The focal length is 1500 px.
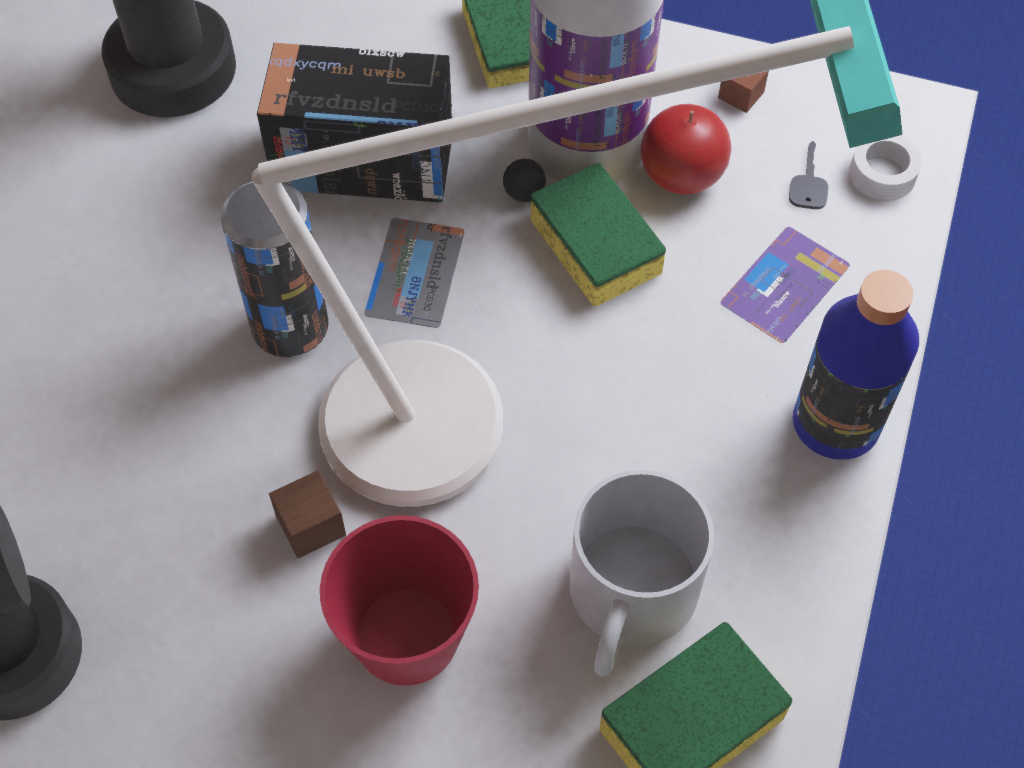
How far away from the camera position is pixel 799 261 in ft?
3.475

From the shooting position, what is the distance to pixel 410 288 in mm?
1047

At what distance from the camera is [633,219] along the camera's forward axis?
104.1cm

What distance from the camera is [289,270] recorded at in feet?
3.057

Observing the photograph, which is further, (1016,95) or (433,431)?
(1016,95)

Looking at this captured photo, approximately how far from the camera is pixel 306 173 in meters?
0.746

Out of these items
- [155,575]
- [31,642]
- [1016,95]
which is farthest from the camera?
[1016,95]

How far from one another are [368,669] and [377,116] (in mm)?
374

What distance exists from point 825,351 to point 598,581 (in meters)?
0.198

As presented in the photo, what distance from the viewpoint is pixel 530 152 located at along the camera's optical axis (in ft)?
3.640

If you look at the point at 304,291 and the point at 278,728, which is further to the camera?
the point at 304,291

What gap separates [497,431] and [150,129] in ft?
1.223

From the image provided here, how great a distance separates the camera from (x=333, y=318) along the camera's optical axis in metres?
1.035

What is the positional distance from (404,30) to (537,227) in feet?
0.720

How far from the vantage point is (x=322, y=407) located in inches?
38.65

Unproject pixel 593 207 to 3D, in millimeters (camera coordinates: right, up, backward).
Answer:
(57, 123, -1046)

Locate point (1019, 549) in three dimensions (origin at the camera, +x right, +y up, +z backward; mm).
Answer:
(571, -186, -1684)
